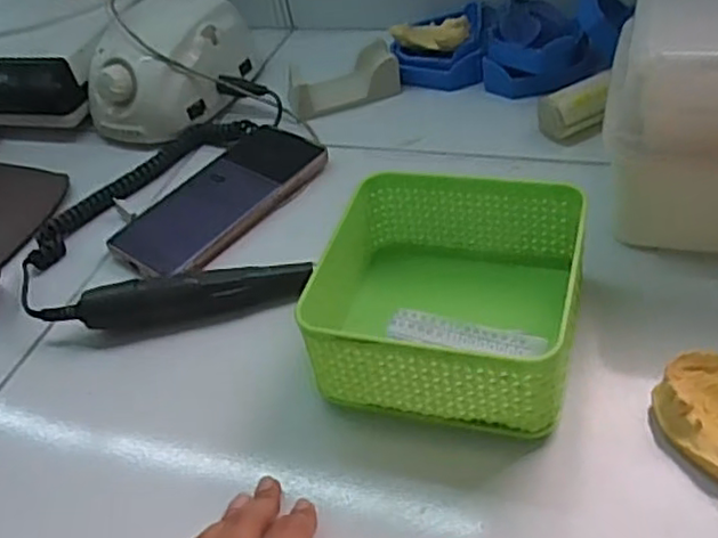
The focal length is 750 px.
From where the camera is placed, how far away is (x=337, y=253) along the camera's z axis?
16.09 inches

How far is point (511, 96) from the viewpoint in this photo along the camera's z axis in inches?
23.17

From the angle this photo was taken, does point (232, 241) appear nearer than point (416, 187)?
No

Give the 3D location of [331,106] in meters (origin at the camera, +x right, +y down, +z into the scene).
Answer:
(-0.022, -0.132, 0.614)

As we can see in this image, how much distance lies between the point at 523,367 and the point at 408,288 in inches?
6.54

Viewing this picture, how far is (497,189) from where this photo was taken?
1.414ft

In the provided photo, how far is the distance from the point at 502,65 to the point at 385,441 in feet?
1.07

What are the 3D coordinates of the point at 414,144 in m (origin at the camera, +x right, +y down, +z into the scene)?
(0.043, -0.095, 0.574)

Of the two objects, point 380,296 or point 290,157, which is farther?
point 290,157

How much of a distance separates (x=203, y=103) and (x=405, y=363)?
1.173ft

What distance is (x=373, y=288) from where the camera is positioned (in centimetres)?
48.9

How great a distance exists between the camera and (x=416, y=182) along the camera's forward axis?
0.44m

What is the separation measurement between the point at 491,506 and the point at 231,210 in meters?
0.28

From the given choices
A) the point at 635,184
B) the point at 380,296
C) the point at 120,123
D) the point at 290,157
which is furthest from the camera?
the point at 120,123

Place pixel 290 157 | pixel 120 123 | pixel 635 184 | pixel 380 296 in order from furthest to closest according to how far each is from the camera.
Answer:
pixel 120 123, pixel 290 157, pixel 380 296, pixel 635 184

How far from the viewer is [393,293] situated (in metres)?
0.49

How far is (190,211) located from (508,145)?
23.5cm

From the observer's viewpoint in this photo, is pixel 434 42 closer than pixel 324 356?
No

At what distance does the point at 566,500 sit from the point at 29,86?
1.733 feet

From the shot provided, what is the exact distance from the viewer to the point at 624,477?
356mm

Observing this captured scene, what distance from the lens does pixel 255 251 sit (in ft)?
1.68

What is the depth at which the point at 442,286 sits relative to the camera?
491mm

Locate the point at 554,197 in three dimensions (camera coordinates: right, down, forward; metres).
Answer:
(0.108, -0.040, 0.418)
